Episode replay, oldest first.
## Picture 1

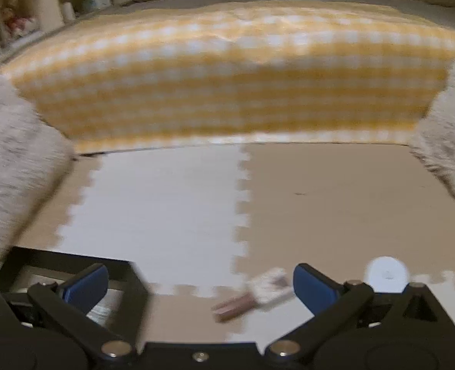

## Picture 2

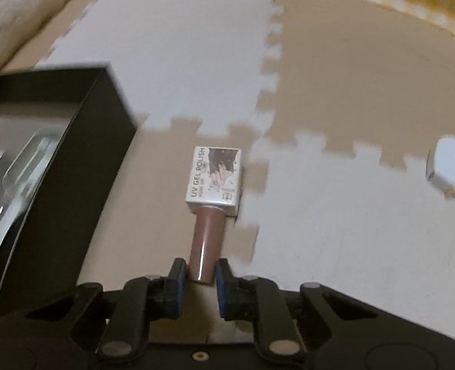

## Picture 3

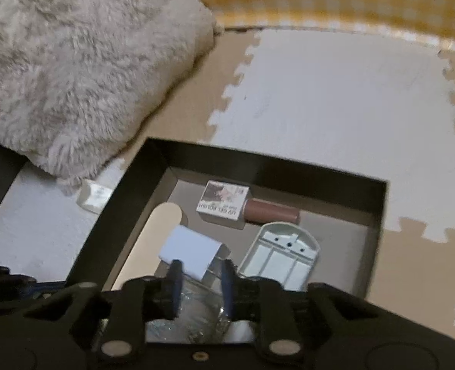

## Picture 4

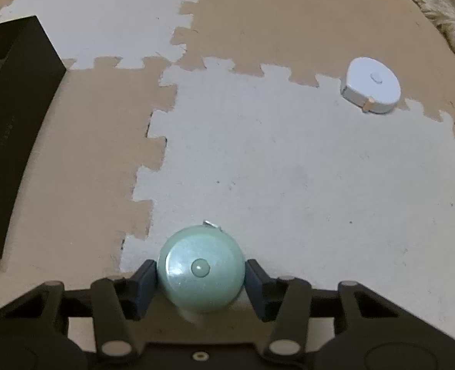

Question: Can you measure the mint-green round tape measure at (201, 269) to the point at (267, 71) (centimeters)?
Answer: 16.8

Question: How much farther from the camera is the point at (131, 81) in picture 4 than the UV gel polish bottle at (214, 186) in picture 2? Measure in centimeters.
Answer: 4.8

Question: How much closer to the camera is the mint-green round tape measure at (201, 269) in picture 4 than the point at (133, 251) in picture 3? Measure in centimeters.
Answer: 11.8

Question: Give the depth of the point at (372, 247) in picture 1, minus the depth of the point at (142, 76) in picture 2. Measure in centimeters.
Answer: 6.8

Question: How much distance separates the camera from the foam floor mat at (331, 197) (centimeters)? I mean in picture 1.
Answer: 39.5

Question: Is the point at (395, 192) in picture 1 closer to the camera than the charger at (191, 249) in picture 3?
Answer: no

